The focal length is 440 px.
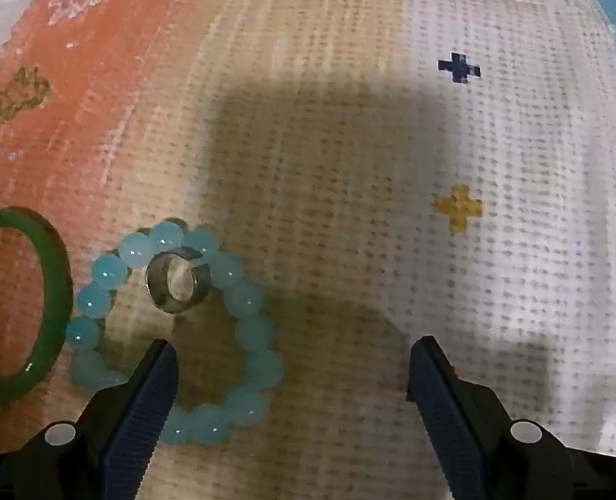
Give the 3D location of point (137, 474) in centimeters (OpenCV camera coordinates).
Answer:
(-3.6, 4.8, 7.9)

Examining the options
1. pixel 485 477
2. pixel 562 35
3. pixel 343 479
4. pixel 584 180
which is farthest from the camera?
pixel 562 35

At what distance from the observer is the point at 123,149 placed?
14.7 centimetres

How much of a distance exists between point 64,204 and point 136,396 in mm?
89

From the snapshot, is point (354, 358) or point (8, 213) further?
point (8, 213)

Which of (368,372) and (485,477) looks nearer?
(485,477)

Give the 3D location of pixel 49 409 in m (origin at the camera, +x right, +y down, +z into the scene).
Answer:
(-0.084, 0.053, 0.118)

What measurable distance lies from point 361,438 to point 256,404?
3.1 cm

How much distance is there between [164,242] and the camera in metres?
0.134

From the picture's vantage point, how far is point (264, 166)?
0.141m

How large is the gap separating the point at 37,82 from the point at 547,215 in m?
0.218

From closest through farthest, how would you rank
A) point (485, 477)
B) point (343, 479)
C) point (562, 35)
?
point (485, 477)
point (343, 479)
point (562, 35)

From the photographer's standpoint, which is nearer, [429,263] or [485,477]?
[485,477]

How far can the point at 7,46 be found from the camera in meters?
0.176

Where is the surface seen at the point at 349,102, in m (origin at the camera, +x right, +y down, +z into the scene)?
(0.015, -0.052, 0.147)

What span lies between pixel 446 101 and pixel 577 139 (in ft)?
0.170

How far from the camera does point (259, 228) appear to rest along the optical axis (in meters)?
0.134

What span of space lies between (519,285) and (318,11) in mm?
132

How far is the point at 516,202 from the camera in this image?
13.0cm

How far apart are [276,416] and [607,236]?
12.1cm

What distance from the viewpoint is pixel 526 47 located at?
5.89 inches

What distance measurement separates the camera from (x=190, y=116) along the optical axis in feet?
0.489

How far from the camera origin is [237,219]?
5.33 inches
